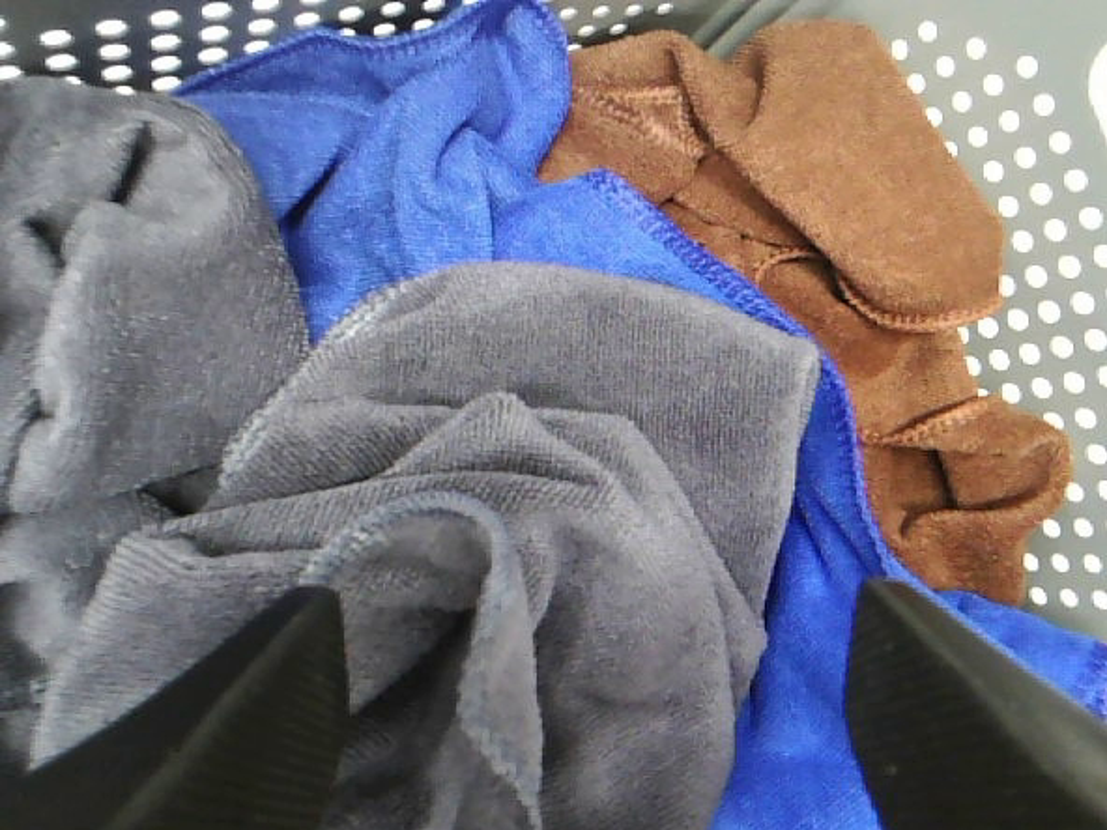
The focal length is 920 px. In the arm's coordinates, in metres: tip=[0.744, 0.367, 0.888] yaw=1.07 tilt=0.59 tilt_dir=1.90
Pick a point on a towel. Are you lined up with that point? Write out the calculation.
Towel: pixel (543, 533)
Where the gripper would land: (539, 626)
Gap right in the picture ≈ 0.016 m
Gap up in the picture ≈ 0.011 m
Picture right, in the arm's axes = (cos(yaw), sin(yaw)) = (cos(1.07), sin(1.07)) = (0.480, 0.877)
Picture up, in the arm's axes = (-sin(yaw), cos(yaw)) = (-0.877, 0.480)
Move = gap right * picture right + gap up * picture up = 0.016 * (0.480, 0.877) + 0.011 * (-0.877, 0.480) = (-0.002, 0.019) m
Goal = tip + move = (0.744, 0.367) + (-0.002, 0.019) = (0.742, 0.386) m
Distance to move = sqrt((-0.002)^2 + 0.019^2) = 0.019 m
Lined up (within 0.02 m)? 0.019 < 0.02, so yes
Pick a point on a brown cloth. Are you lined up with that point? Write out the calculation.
Brown cloth: pixel (795, 157)
Where the gripper would land: (539, 626)
Gap right in the picture ≈ 0.098 m
Gap up in the picture ≈ 0.107 m
Picture right, in the arm's axes = (cos(yaw), sin(yaw)) = (cos(1.07), sin(1.07)) = (0.480, 0.877)
Picture up, in the arm's axes = (-sin(yaw), cos(yaw)) = (-0.877, 0.480)
Move = gap right * picture right + gap up * picture up = 0.098 * (0.480, 0.877) + 0.107 * (-0.877, 0.480) = (-0.047, 0.137) m
Goal = tip + move = (0.744, 0.367) + (-0.047, 0.137) = (0.697, 0.504) m
Distance to move = sqrt((-0.047)^2 + 0.137^2) = 0.145 m
Lined up (within 0.02 m)? 0.145 >= 0.02, so no
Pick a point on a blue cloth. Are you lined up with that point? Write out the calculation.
Blue cloth: pixel (393, 150)
Where the gripper would land: (539, 626)
Gap right in the picture ≈ -0.005 m
Gap up in the picture ≈ 0.096 m
Picture right, in the arm's axes = (cos(yaw), sin(yaw)) = (cos(1.07), sin(1.07)) = (0.480, 0.877)
Picture up, in the arm's axes = (-sin(yaw), cos(yaw)) = (-0.877, 0.480)
Move = gap right * picture right + gap up * picture up = -0.005 * (0.480, 0.877) + 0.096 * (-0.877, 0.480) = (-0.087, 0.042) m
Goal = tip + move = (0.744, 0.367) + (-0.087, 0.042) = (0.657, 0.409) m
Distance to move = sqrt((-0.087)^2 + 0.042^2) = 0.097 m
Lined up (within 0.02 m)? 0.097 >= 0.02, so no
